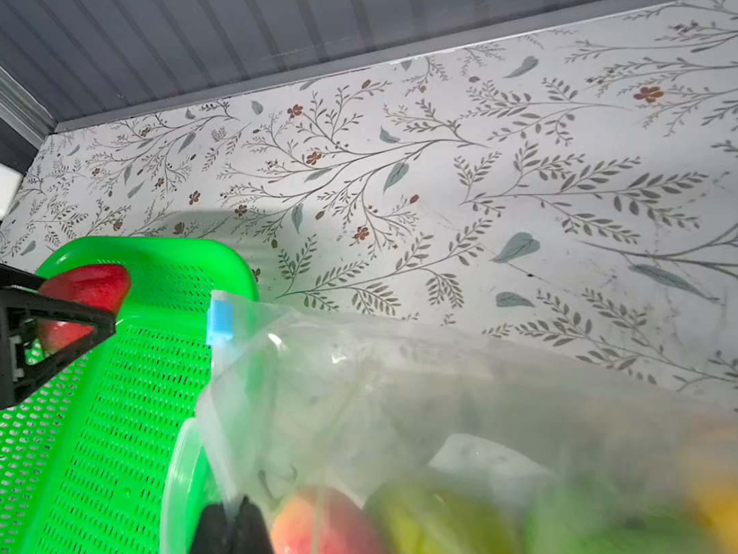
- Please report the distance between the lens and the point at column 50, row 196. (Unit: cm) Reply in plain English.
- Roughly 59.4 cm.
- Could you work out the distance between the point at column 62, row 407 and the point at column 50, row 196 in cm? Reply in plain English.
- About 36.0 cm apart.
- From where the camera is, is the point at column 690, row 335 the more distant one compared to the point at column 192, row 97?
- No
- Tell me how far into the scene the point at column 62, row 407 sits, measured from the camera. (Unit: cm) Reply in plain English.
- Estimated at 39.2 cm.
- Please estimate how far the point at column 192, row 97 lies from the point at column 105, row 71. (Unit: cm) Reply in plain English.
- I get 16.1 cm.
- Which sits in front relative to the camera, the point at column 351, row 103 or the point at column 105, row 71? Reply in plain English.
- It looks like the point at column 351, row 103 is nearer.
